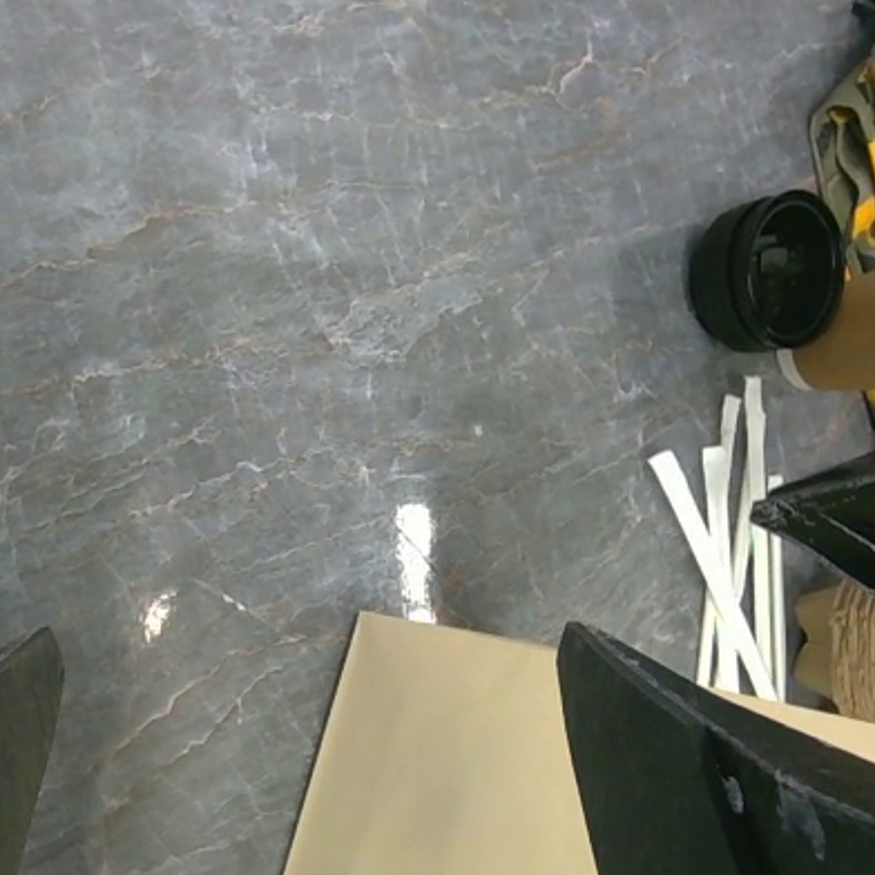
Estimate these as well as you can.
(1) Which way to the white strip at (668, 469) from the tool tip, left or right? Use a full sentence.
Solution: In this image, the white strip at (668, 469) sits on the gripper's right.
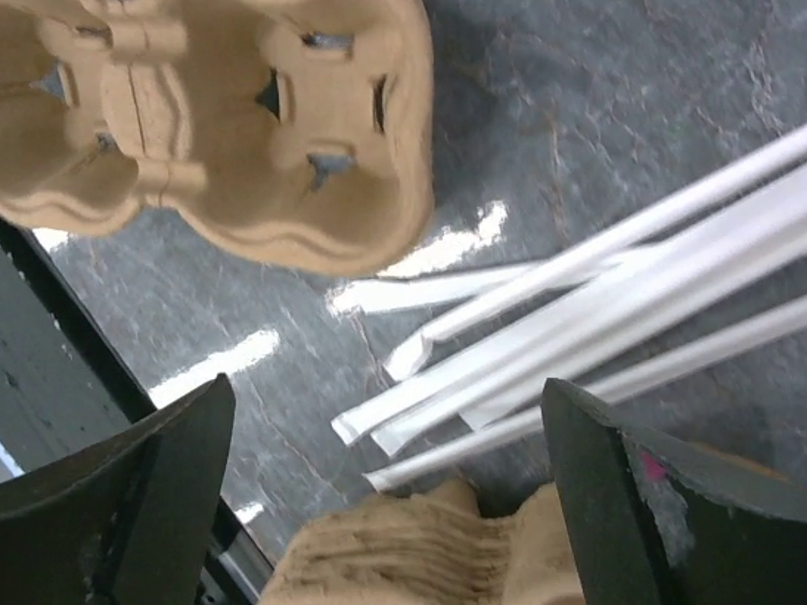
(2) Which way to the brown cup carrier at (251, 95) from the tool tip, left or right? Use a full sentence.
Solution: In this image, the brown cup carrier at (251, 95) sits on the gripper's left.
